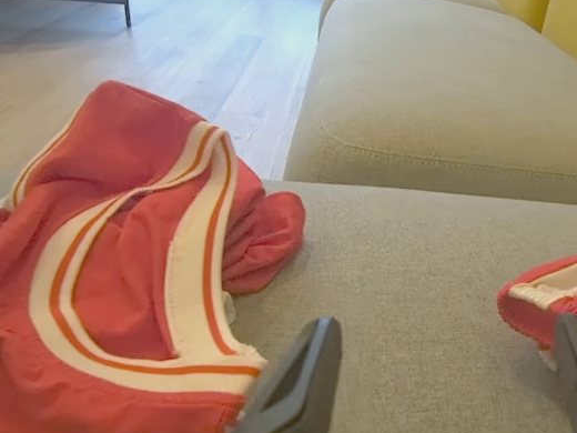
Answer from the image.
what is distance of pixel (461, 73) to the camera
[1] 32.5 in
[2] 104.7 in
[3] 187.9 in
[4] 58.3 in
1
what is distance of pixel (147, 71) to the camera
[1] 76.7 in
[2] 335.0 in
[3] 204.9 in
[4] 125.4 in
1
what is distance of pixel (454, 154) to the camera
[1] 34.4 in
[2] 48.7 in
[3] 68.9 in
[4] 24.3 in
4
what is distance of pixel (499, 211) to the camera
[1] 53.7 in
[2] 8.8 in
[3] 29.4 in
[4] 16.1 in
4
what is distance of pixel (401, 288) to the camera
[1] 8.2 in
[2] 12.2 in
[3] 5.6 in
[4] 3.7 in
2
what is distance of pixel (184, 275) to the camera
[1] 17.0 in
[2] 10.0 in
2
